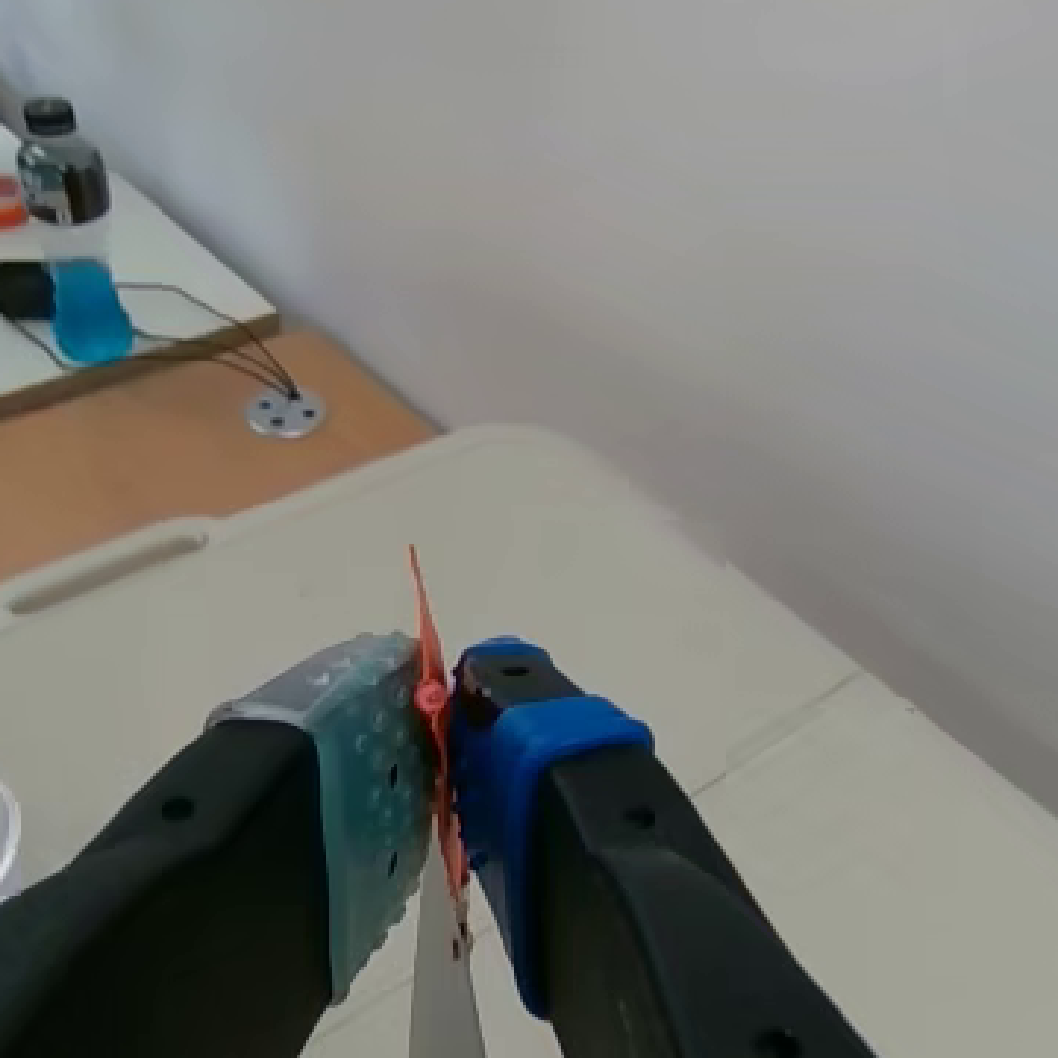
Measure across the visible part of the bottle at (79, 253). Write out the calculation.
Actual span ≈ 22.4 cm
Endpoints: (44, 97), (104, 360)
Apparent span = √((104 - 44)² + (360 - 97)²) = 270 px
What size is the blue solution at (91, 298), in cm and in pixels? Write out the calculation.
Actual span ≈ 9.0 cm
Endpoints: (90, 261), (95, 364)
Apparent span = √((95 - 90)² + (364 - 261)²) = 103 px
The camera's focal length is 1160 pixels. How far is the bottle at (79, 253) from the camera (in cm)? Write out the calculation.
Distance = focal length × actual span / apparent span = 1160 × 22.4 / 270 = 96.2 cm
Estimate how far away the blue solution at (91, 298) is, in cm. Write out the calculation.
Distance = focal length × actual span / apparent span = 1160 × 9.0 / 103 = 101.4 cm
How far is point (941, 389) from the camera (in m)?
0.629
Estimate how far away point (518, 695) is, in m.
0.112
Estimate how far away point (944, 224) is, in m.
0.587
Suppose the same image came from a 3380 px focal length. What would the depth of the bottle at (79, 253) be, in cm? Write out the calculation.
Distance = focal length × actual span / apparent span = 3380 × 22.4 / 270 = 280.4 cm
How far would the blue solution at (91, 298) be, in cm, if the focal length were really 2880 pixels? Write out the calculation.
Distance = focal length × actual span / apparent span = 2880 × 9.0 / 103 = 251.7 cm
